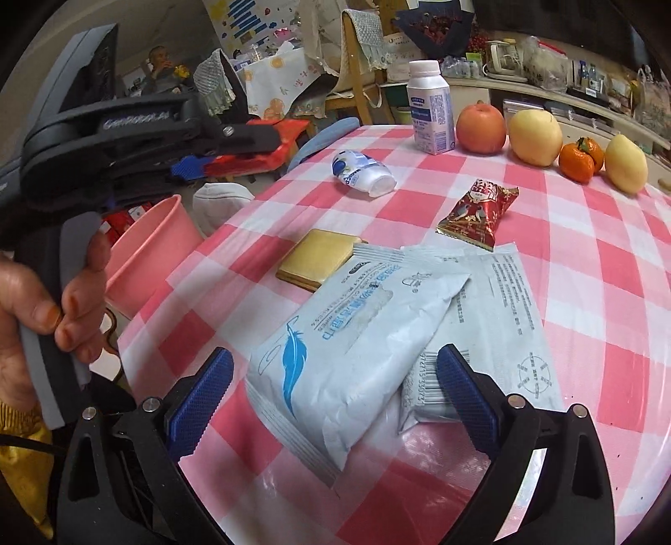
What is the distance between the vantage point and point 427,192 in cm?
25.4

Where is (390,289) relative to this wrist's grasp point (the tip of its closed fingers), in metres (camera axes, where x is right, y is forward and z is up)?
(0.028, 0.012, 0.030)

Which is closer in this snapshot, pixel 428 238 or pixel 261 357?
pixel 261 357

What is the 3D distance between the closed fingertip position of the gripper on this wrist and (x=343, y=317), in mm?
18

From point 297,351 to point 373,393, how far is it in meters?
0.047

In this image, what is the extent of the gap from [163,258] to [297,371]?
0.270m

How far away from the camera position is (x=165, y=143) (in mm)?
76

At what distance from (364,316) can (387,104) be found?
1643 mm

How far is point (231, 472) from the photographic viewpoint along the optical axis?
11.6cm

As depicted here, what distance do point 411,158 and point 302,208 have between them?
166mm

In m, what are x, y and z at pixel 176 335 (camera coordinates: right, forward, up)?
(-0.154, 0.209, -0.056)

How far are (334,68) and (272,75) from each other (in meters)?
0.321

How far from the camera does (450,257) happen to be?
179mm

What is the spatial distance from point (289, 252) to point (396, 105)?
1.529 m

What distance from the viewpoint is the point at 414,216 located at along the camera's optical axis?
0.230 meters

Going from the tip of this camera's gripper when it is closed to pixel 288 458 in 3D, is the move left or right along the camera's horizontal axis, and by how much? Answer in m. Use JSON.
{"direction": "left", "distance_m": 0.029}

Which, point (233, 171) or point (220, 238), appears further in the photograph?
point (220, 238)

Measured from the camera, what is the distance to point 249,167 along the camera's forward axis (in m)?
0.138

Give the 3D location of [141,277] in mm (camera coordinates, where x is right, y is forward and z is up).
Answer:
(-249, 258, 0)

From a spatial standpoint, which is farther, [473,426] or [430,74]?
[430,74]

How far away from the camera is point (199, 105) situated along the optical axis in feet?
0.252

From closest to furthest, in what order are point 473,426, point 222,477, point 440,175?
point 473,426
point 222,477
point 440,175

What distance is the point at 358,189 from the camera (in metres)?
0.266

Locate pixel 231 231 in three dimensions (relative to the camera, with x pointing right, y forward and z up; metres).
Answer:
(-0.136, 0.309, 0.059)

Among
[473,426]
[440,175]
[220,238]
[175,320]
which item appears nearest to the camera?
[473,426]

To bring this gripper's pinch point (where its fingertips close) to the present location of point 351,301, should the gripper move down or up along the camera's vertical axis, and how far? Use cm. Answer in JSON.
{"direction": "up", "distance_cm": 2.3}

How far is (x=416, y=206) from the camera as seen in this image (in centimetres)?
24.1
